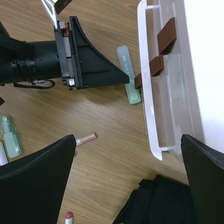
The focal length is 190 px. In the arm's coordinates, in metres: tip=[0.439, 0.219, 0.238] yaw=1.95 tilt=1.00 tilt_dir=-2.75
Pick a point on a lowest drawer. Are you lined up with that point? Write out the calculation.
Lowest drawer: at (145, 94)
Going straight down, the gripper lands at: (133, 138)
Error right in the picture ≈ 0.021 m
Error up in the picture ≈ 0.070 m
Picture right, in the arm's axes = (cos(yaw), sin(yaw)) = (cos(1.95), sin(1.95)) = (-0.370, 0.929)
Picture up, in the arm's axes = (-sin(yaw), cos(yaw)) = (-0.929, -0.370)
Move = error right * picture right + error up * picture up = 0.021 * (-0.370, 0.929) + 0.070 * (-0.929, -0.370) = (-0.073, -0.006) m
Target = tip + move = (0.439, 0.219) + (-0.073, -0.006) = (0.366, 0.213) m
Distance to move = sqrt((-0.073)^2 + (-0.006)^2) = 0.073 m
Lined up (within 0.02 m)? 0.073 >= 0.02, so no
